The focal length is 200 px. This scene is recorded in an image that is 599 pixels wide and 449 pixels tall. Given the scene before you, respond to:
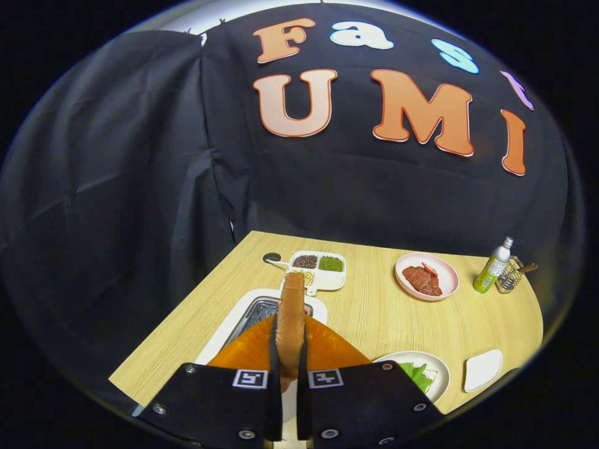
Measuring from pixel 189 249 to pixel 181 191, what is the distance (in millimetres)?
304

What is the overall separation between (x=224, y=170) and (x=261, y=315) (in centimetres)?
85.0

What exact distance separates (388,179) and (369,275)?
0.389 meters

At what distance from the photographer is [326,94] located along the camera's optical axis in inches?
22.86

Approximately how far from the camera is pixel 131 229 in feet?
1.858

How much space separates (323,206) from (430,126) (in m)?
0.555

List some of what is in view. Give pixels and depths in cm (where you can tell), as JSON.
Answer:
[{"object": "toaster", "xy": [246, 321], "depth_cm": 21.8}, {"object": "bottle", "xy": [492, 267]}, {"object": "table", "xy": [377, 312], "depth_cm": 40.7}, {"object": "pink plate", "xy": [443, 274], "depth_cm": 49.4}, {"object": "white plate", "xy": [437, 368]}]

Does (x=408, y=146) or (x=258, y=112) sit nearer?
(x=408, y=146)

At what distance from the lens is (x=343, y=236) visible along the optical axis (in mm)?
847

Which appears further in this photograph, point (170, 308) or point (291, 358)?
point (170, 308)

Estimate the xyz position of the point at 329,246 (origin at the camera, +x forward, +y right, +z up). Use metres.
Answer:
(0.691, 0.102, -0.084)

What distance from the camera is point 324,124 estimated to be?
25.64 inches

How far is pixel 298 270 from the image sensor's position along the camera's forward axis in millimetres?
531

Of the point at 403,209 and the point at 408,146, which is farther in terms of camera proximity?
the point at 403,209

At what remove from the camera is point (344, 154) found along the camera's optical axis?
688mm

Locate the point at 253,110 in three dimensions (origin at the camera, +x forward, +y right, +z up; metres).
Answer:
(0.727, -0.189, 0.559)

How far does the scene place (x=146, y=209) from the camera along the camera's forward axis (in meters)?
0.620

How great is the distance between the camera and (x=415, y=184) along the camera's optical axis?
2.056ft
